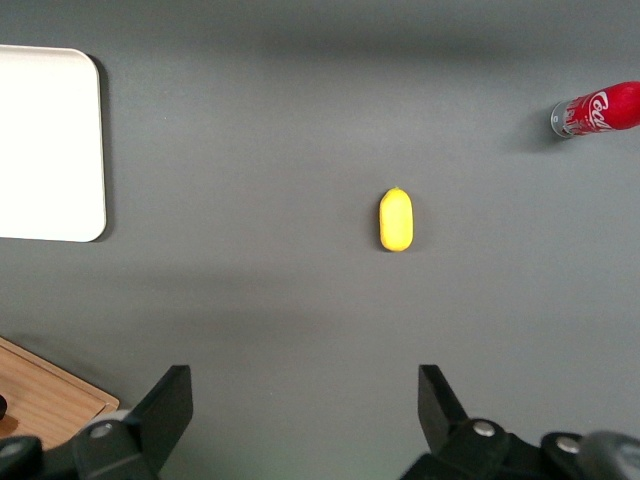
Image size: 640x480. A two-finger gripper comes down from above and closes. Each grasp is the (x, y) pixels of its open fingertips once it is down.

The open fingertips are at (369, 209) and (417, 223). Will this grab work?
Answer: Yes

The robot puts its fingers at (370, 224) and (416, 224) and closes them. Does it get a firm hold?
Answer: Yes

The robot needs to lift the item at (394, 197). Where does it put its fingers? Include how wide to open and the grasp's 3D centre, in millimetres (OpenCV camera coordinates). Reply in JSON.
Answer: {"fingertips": [[371, 220], [415, 217]], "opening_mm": 63, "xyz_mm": [96, -30, 539]}

